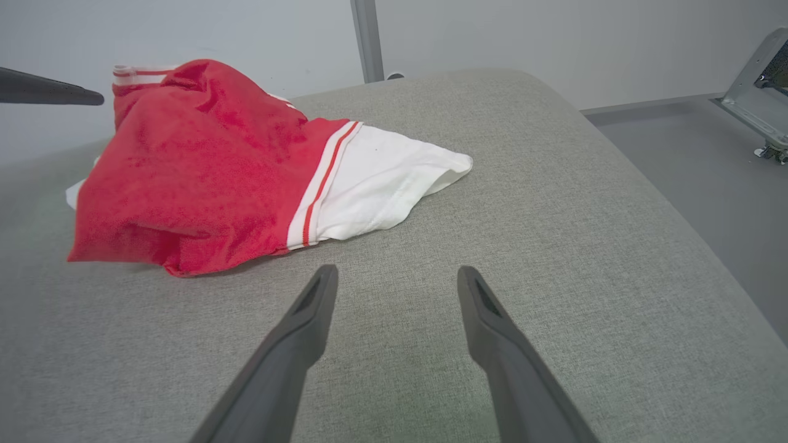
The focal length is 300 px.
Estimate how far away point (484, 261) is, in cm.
20.7
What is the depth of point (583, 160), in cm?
27.1
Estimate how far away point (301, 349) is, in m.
0.078
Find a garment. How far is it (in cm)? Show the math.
Pixel: (228, 182)
Opposite edges: (101, 155), (417, 199)
Span in pixels = sqrt((417 - 101)^2 + (199 - 155)^2) = 319 px
True span: about 21.6 cm
Depth = focal length * true span / span in pixels = 300 * 21.6 / 319 = 20.3 cm
